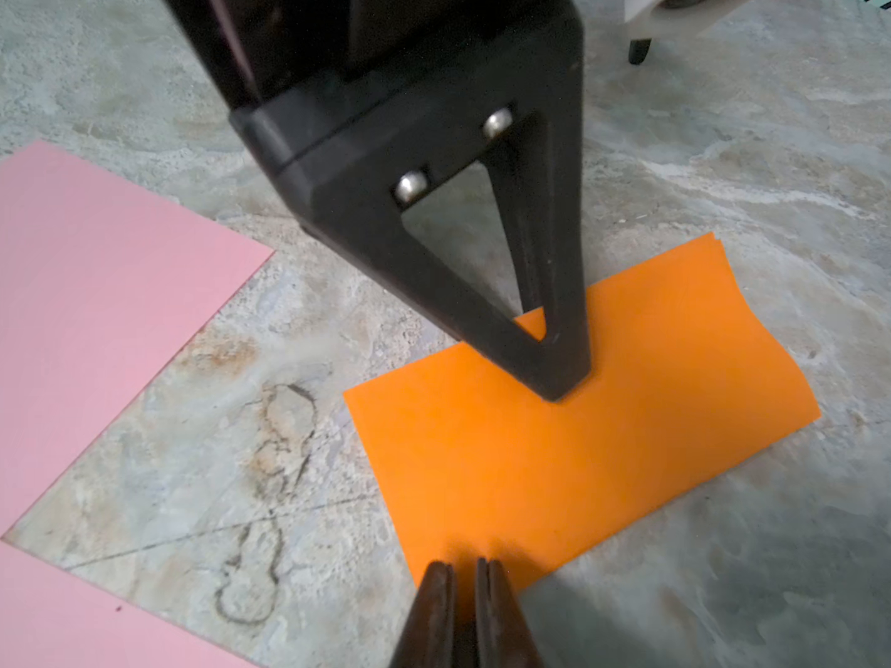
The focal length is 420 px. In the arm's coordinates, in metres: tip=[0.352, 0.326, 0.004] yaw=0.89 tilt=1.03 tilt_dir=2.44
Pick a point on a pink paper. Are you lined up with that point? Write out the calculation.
Pink paper: pixel (4, 651)
Spot straight below the gripper: (458, 598)
Gap right in the image ≈ -0.096 m
Gap up in the image ≈ -0.010 m
Image right, in the arm's axes = (cos(yaw), sin(yaw)) = (cos(0.89), sin(0.89)) = (0.629, 0.777)
Image up, in the arm's axes = (-sin(yaw), cos(yaw)) = (-0.777, 0.629)
Move = gap right × image right + gap up × image up = -0.096 × (0.629, 0.777) + (-0.010) × (-0.777, 0.629) = (-0.053, -0.081) m
Goal = tip + move = (0.352, 0.326) + (-0.053, -0.081) = (0.299, 0.245) m
Length of the move = √((-0.053)² + (-0.081)²) = 0.097 m
Lined up (within 0.02 m)? 0.097 ≥ 0.02, so no
